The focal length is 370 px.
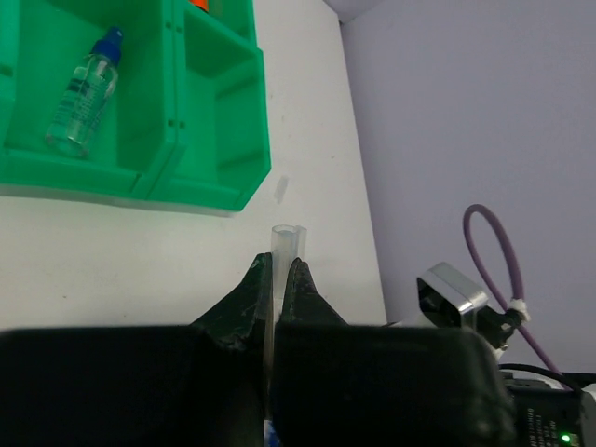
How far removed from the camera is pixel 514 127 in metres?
0.659

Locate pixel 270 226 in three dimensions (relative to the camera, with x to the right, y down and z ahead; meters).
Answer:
(-0.038, 0.000, 0.503)

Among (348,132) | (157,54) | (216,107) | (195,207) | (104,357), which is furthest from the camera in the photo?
(348,132)

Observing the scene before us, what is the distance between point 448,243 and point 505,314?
1.713ft

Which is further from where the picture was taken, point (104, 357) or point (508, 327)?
point (508, 327)

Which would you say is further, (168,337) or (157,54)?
(157,54)

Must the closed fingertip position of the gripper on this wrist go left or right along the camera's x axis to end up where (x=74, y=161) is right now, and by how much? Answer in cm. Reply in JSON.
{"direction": "left", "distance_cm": 15.9}

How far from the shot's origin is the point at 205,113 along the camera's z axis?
17.05 inches

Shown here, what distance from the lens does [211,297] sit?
0.400 m

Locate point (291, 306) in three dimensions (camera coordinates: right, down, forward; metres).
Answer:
(-0.002, 0.020, 0.093)

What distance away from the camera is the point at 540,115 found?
63.5cm

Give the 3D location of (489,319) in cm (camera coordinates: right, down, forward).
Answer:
(11.9, 5.8, 22.5)

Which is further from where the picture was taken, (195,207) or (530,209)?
(530,209)

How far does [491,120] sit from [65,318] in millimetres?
727

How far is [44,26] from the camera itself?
302 millimetres

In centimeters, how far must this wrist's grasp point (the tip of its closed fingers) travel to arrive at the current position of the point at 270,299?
4.5

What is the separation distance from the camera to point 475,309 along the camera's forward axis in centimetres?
23.1

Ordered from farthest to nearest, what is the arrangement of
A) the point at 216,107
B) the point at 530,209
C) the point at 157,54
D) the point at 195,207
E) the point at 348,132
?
the point at 348,132, the point at 530,209, the point at 216,107, the point at 195,207, the point at 157,54

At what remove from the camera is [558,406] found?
0.794 ft

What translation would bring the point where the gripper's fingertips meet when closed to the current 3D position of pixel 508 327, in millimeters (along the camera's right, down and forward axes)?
(134, 44, 70)

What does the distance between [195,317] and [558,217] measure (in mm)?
611

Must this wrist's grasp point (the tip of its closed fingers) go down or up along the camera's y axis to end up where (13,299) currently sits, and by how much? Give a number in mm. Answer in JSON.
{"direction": "down", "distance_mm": 35}

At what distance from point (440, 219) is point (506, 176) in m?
0.141

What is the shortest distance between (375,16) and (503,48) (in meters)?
0.298

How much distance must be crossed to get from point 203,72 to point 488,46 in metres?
0.564

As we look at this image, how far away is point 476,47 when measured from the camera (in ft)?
2.298

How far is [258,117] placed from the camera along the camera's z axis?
1.314 ft
